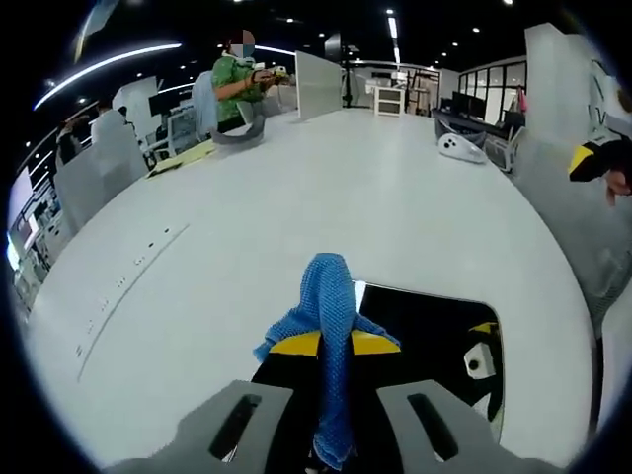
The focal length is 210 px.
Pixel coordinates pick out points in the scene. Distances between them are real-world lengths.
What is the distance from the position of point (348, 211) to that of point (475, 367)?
0.210m

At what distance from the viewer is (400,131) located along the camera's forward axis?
2.140 ft

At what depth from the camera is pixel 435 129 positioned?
1.653ft

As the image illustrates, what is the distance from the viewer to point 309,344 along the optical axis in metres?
0.088

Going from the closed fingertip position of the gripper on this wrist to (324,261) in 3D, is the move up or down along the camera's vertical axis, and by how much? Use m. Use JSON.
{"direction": "up", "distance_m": 0.037}

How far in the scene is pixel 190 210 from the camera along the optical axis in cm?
27.8

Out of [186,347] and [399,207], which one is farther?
[399,207]

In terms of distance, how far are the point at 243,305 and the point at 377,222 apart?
163 millimetres

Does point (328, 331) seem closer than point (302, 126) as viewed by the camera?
Yes

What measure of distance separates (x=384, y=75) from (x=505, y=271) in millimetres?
6609

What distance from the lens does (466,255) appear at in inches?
7.26

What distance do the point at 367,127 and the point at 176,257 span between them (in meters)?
0.734

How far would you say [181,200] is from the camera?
1.018 feet

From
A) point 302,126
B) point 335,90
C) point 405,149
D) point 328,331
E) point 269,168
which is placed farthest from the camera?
point 335,90

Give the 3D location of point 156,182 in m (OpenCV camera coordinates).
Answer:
(-0.501, -0.173, 0.437)

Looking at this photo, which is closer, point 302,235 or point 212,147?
point 302,235

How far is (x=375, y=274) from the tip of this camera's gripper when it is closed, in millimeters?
70

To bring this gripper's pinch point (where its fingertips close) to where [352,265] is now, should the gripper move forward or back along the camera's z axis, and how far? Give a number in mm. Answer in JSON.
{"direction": "forward", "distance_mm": 60}

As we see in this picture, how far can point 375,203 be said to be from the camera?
26.1 centimetres

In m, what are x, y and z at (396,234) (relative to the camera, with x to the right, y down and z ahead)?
(0.073, -0.007, 0.214)

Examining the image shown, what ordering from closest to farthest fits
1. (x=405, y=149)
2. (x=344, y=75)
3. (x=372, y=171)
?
(x=372, y=171) < (x=405, y=149) < (x=344, y=75)

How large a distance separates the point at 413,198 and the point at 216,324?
0.904 feet

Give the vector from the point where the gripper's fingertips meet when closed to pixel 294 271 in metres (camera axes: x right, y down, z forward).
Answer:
(-0.027, -0.024, 0.057)

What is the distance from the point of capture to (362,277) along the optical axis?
17.2 cm

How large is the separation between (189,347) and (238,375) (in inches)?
1.98

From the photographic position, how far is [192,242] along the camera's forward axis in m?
0.217

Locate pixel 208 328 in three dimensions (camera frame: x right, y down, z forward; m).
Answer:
(-0.094, 0.069, 0.135)
